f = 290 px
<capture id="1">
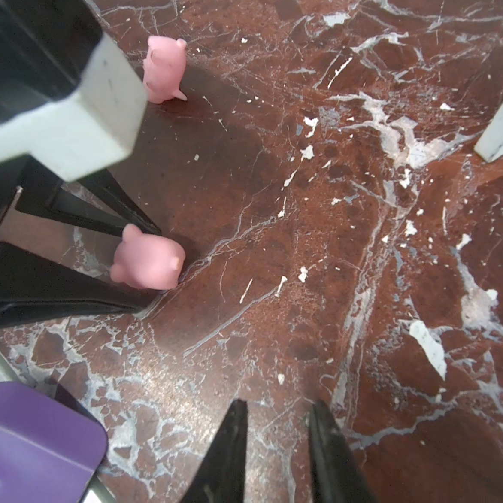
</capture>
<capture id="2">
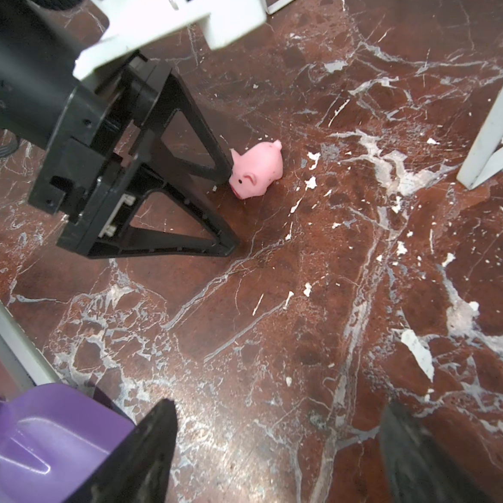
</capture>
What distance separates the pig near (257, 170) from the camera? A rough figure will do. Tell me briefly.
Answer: The camera sees the pig near (257, 170) at a depth of 23 cm.
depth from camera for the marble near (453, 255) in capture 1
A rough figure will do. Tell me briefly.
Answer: Measured from the camera, the marble near (453, 255) in capture 1 is 16 cm away.
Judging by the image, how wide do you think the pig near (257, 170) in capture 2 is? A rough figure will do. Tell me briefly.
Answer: The real width of the pig near (257, 170) in capture 2 is roughly 4 cm.
